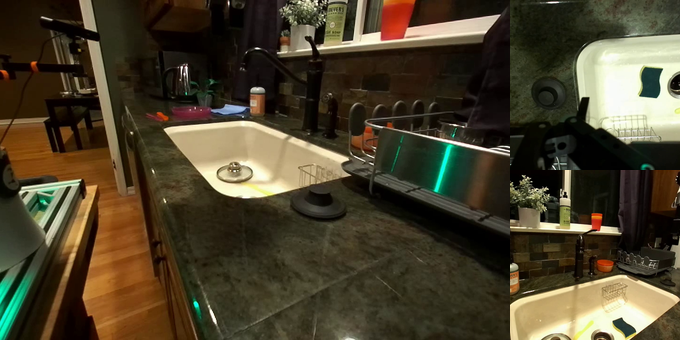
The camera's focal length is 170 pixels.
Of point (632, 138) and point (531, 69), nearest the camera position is point (531, 69).
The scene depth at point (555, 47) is 39.6 centimeters.
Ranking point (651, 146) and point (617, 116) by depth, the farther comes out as point (617, 116).
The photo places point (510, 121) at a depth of 46.8 centimeters.
